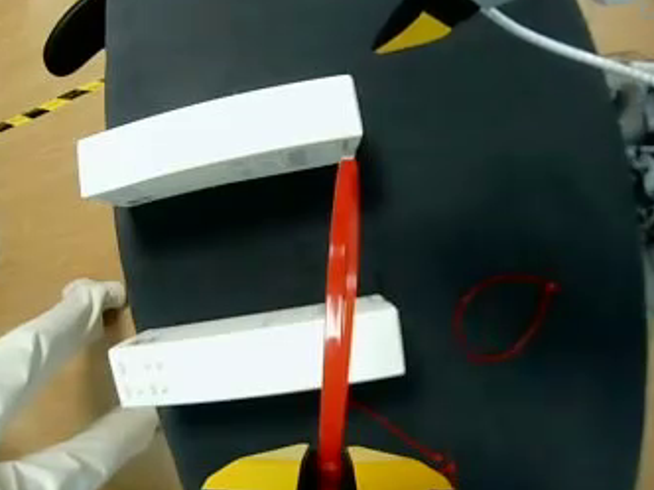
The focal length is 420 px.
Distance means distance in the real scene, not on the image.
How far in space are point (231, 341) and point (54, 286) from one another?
1257mm

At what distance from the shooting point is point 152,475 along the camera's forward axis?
1.272m

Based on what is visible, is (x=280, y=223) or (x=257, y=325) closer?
(x=257, y=325)

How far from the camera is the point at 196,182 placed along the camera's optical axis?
42.2 cm

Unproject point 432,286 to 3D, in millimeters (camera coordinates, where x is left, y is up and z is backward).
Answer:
(-122, -47, -470)

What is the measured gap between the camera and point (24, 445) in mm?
1259

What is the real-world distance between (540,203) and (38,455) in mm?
1066

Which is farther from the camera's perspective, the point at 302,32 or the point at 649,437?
the point at 649,437

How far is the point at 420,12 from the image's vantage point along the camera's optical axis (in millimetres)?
191

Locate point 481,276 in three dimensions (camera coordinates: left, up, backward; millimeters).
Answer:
(-183, -36, -471)

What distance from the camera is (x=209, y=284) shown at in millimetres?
468

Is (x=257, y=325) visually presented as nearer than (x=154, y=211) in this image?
Yes

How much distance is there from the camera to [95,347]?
4.131ft

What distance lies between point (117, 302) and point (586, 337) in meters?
1.279

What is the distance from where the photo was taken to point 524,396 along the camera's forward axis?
467 millimetres

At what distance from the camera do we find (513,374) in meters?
0.468

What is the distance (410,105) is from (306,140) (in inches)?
7.05

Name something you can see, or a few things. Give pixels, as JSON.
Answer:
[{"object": "red tape", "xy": [339, 296]}]
